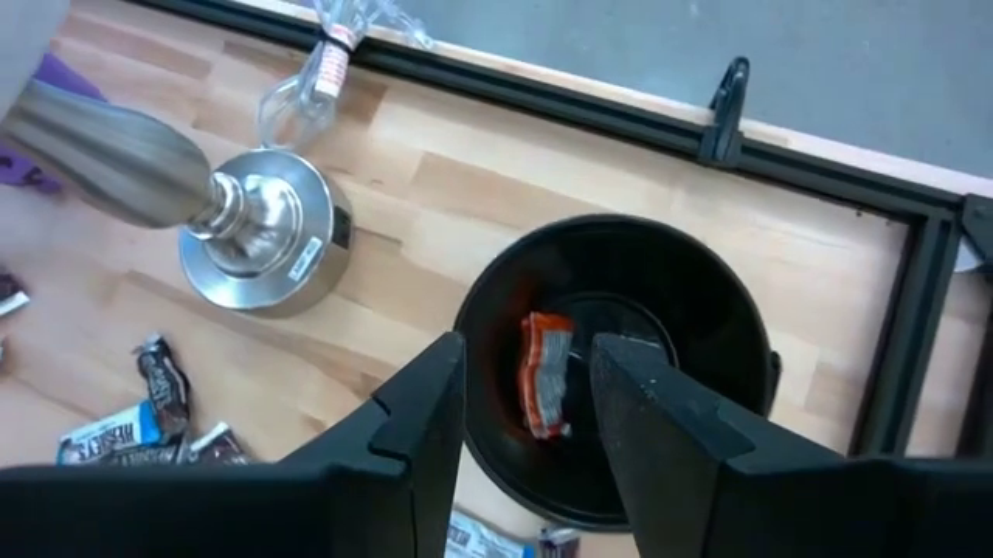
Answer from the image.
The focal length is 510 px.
**Question:** teleop check: sideways distance from claw to the black basket seen at x=683, y=295?
**Answer:** Right 9.9cm.

**Question:** In the gripper frame, how far must I translate up or down so I'm aligned with the red bar seen at x=543, y=380?
**Answer:** Down 12.5cm.

**Question:** How far should I advance the hand so its fingertips are level with the black basket seen at x=683, y=295?
**Answer:** About 17.7cm.

**Question:** Looking down the gripper's axis, how far ahead of the tips is the red bar seen at x=543, y=380?
**Answer:** About 19.1cm.

